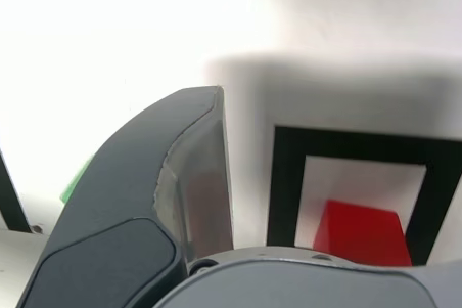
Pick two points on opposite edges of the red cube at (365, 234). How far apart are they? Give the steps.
True size: about 4.4 cm
Opposite edges: (319, 226), (404, 242)
Size in the image = sqrt((404 - 319)^2 + (242 - 226)^2) = 86 px
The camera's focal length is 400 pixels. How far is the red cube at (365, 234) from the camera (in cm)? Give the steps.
Distance from the camera = focal length * true size / size in the image = 400 * 4.4 / 86 = 20.5 cm
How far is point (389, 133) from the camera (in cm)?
19.9
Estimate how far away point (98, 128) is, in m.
0.228
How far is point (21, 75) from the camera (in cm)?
21.8
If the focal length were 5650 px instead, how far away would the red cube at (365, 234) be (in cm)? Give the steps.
Distance from the camera = focal length * true size / size in the image = 5650 * 4.4 / 86 = 289.1 cm
